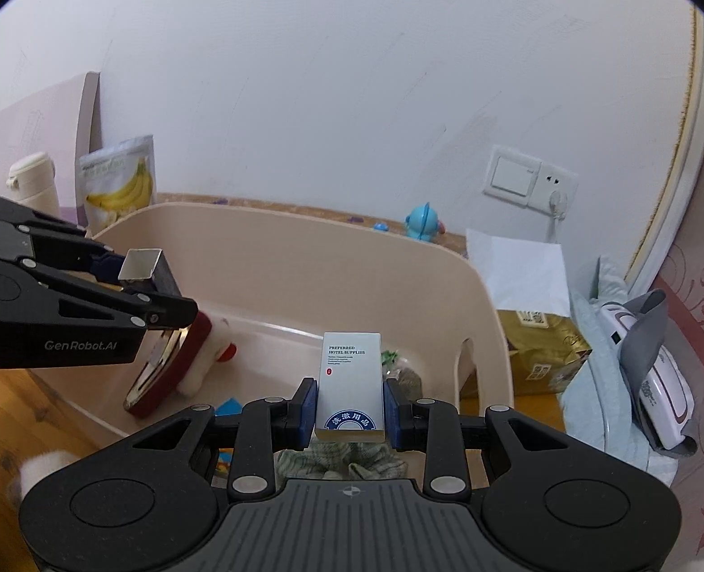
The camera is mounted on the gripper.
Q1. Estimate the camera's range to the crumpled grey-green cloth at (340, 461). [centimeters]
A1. 19.1

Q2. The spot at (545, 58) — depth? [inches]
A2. 15.0

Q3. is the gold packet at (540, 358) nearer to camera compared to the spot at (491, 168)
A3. yes

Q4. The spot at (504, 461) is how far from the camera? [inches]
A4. 2.5

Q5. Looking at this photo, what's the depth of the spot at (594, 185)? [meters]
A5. 0.481

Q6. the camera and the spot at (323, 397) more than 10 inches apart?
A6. no

